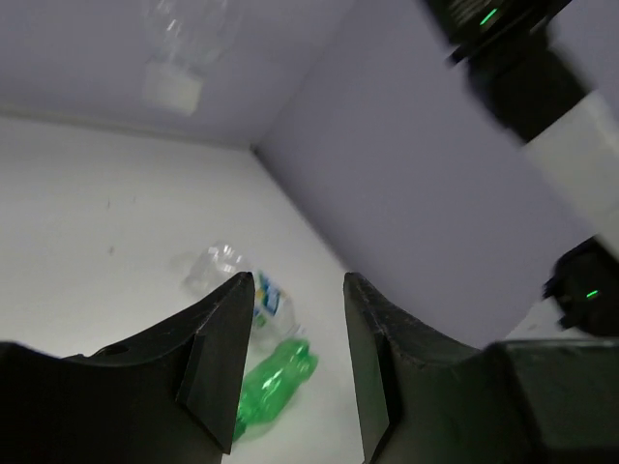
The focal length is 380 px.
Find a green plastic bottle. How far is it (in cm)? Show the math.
Pixel: (269, 386)
Edges: (249, 372), (286, 403)
Apparent size = sqrt((286 - 249)^2 + (403 - 372)^2) = 48 px
Actual size ≈ 6.1 cm
Distance = focal length * actual size / apparent size = 380 * 6.1 / 48 = 48.3 cm
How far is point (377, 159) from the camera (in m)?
0.86
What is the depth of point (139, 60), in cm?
66.1
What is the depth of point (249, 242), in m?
0.72
